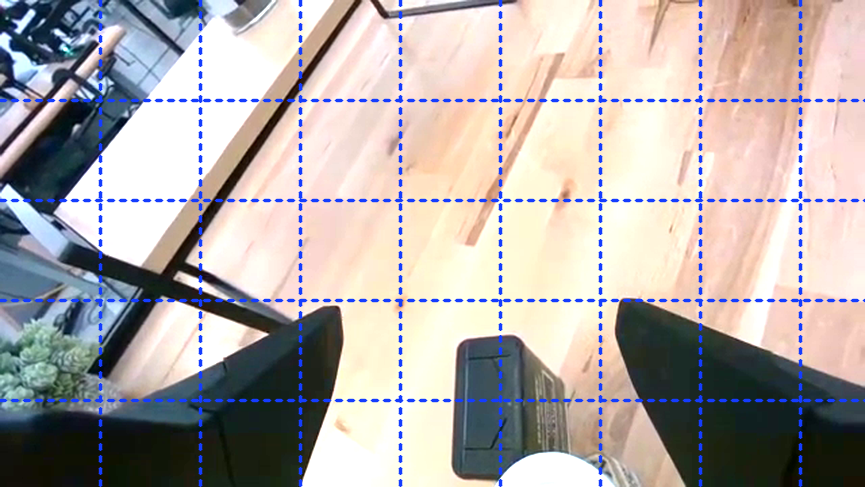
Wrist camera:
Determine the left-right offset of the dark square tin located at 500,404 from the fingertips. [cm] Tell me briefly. Probably 1.6cm to the right.
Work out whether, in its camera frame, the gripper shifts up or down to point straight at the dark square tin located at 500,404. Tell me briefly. Direction: down.
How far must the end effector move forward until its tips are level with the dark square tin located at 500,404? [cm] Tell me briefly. The dark square tin located at 500,404: 4.9cm.
